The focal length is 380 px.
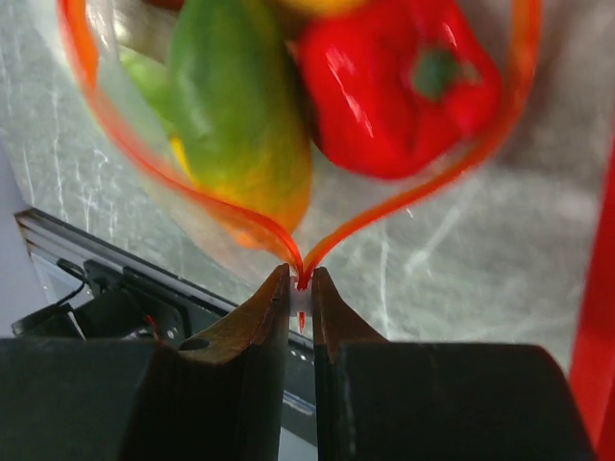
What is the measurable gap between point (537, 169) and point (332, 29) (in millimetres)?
127

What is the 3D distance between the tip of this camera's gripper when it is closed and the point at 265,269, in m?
0.194

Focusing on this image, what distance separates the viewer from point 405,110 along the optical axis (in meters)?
0.159

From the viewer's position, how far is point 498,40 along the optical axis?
181mm

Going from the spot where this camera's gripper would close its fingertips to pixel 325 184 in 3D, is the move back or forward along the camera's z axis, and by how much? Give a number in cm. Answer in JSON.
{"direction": "forward", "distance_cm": 11.9}

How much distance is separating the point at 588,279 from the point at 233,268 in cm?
27.7

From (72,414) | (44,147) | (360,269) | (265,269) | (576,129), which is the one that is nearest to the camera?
(72,414)

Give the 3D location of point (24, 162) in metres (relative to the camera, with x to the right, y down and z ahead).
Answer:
(-0.407, -0.092, 0.523)

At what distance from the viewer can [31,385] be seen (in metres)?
0.032

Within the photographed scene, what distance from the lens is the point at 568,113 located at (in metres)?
0.178

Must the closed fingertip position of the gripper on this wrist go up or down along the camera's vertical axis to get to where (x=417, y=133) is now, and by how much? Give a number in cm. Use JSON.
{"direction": "up", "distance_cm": 6.0}

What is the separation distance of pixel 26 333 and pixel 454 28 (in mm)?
453

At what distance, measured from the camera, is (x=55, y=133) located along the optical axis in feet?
1.457

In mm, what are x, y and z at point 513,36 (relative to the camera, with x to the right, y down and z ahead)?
(94, -91, 177)

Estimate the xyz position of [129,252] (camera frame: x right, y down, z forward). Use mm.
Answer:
(-228, 29, 461)

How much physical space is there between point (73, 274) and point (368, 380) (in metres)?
0.646

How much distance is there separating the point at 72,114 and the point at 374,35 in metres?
0.391

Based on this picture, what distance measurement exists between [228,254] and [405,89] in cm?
24.8

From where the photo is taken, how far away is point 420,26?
152 millimetres

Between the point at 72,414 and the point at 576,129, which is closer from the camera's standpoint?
the point at 72,414

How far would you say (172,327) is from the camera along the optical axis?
17.92 inches

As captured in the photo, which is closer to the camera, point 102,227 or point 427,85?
point 427,85

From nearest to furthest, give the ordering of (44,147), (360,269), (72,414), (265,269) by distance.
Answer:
1. (72,414)
2. (360,269)
3. (265,269)
4. (44,147)

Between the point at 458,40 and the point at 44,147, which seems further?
the point at 44,147

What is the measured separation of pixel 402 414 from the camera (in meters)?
0.030

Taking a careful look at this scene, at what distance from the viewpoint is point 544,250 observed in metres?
0.208

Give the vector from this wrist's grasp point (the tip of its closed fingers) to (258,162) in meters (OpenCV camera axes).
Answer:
(-0.022, -0.050, 0.032)
